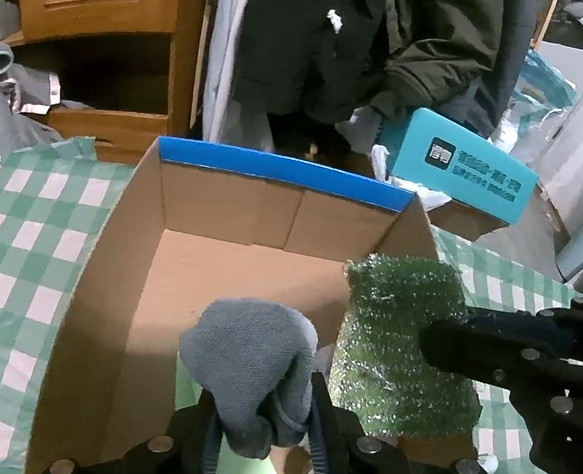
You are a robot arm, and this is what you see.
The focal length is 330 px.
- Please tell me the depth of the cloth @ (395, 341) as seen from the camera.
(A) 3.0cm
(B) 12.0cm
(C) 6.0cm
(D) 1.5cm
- (B)
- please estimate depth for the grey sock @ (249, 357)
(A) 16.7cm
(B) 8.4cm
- (B)
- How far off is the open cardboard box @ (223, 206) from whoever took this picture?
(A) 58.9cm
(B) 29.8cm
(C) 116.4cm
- (B)
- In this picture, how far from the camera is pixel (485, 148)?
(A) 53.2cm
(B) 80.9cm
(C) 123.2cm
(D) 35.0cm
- (A)
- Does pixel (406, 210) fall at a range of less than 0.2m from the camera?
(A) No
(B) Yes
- (A)
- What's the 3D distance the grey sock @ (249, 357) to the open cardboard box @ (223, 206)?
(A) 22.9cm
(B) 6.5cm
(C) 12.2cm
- (A)
